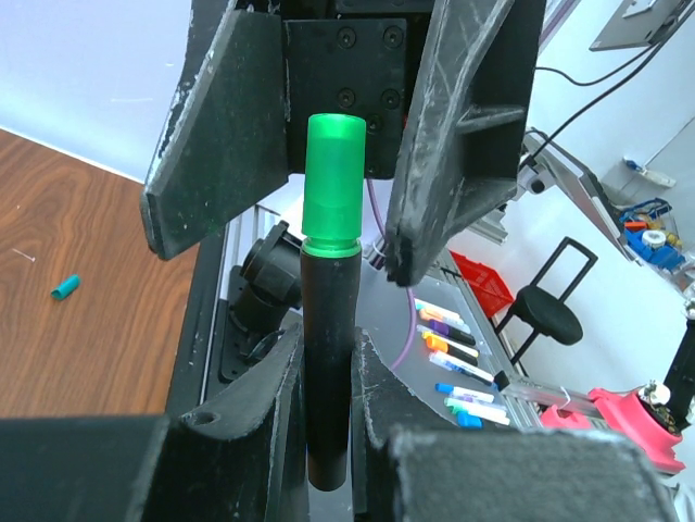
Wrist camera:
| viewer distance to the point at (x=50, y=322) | 16 inches |
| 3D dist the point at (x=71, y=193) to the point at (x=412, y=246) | 25 inches |
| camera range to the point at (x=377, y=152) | 6 inches |
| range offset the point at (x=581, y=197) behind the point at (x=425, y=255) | 22 inches |
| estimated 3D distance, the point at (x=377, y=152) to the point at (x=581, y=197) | 24 inches |
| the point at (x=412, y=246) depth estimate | 3 inches |
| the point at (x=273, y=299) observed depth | 20 inches |
